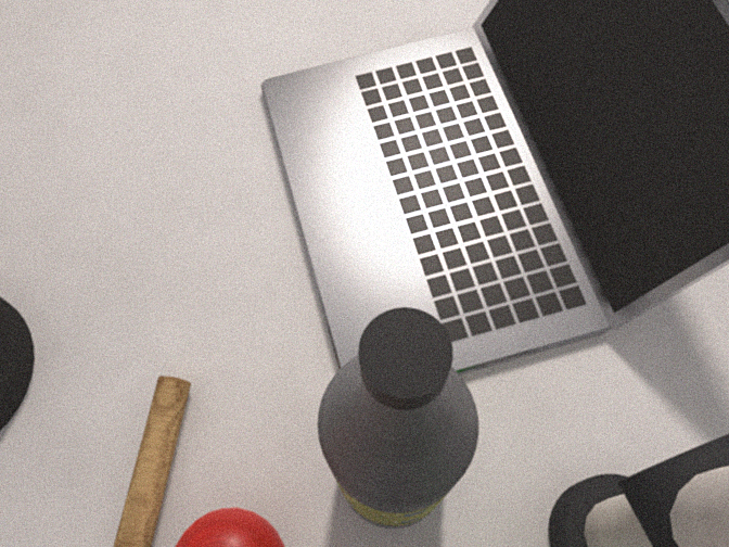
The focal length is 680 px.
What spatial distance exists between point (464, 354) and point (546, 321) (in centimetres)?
6.8

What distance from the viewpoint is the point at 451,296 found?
531 mm

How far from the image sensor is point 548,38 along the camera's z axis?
55.5cm

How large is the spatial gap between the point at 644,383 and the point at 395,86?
0.324m

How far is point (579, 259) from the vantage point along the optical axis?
54.1cm

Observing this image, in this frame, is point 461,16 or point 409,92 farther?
point 461,16

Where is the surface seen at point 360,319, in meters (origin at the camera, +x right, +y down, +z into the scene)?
(-0.003, 0.036, 0.526)

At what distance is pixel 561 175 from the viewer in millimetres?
552

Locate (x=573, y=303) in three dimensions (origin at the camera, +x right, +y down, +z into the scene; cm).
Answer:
(16.0, 2.3, 52.6)

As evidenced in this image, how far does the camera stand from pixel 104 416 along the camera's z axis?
513mm

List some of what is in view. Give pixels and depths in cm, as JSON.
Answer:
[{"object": "bottle", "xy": [398, 420], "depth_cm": 24.2}, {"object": "laptop", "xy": [544, 168], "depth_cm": 56.9}]

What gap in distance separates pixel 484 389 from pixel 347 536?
0.146 m

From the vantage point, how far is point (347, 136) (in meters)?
0.593

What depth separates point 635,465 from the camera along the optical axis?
0.491 metres

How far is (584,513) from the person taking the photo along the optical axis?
0.446 m

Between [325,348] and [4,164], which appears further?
[4,164]

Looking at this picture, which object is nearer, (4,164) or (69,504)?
(69,504)

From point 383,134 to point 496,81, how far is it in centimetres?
11.5
